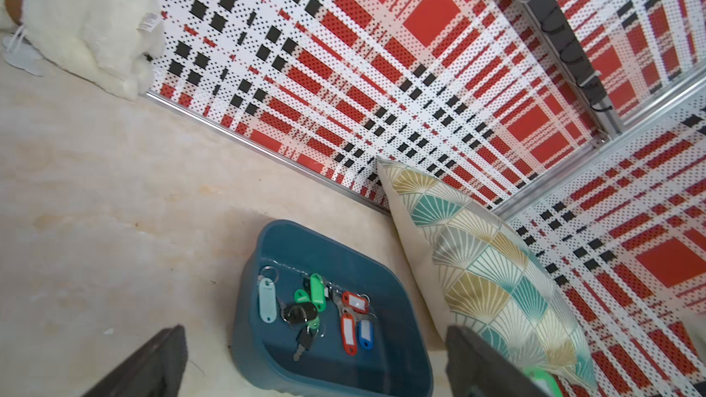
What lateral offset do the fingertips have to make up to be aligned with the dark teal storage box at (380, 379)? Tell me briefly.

Something like 86 mm to the right.

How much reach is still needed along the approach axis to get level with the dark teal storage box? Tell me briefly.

154 mm forward.

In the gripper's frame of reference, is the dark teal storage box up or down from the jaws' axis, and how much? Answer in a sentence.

Nudge it 288 mm down.

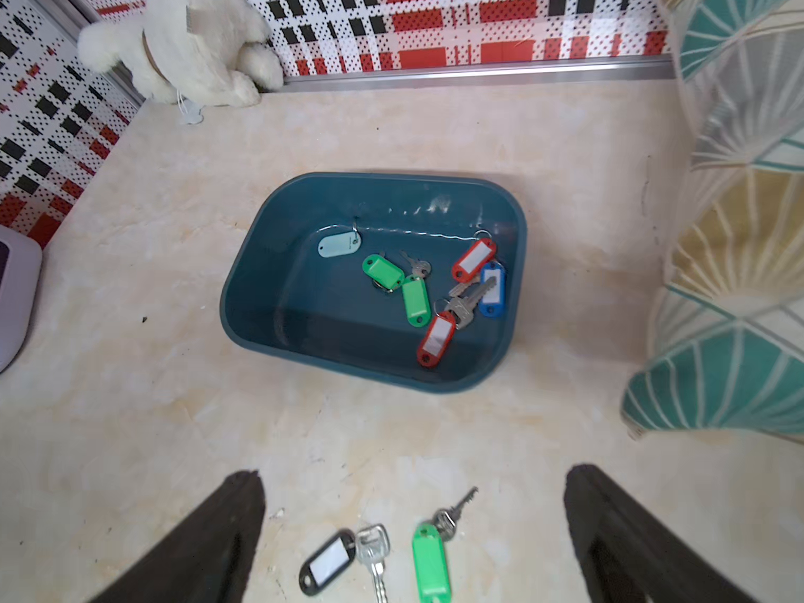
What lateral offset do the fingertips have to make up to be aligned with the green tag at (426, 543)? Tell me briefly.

Something like 10 mm to the right.

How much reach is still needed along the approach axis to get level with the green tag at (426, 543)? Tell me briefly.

90 mm forward.

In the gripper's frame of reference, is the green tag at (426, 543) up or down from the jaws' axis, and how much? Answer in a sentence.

Nudge it 172 mm down.

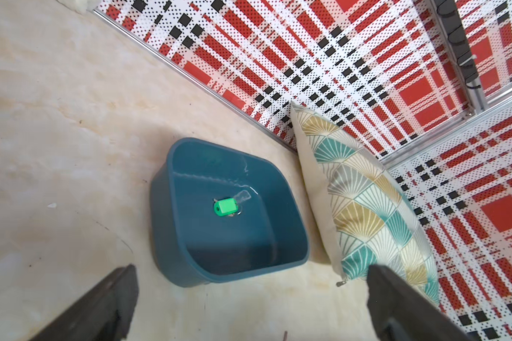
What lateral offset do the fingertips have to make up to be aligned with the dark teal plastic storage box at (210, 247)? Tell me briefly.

Something like 53 mm to the left.

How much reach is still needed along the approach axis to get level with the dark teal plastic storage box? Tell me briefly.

174 mm forward.

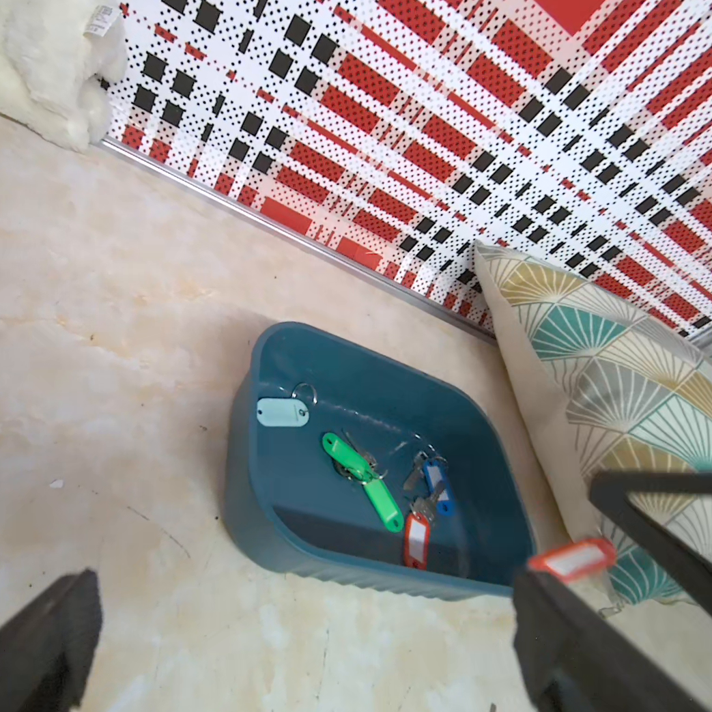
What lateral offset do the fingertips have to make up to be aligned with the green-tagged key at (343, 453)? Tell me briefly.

Something like 34 mm to the right.

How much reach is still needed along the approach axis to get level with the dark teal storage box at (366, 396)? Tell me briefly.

281 mm forward.

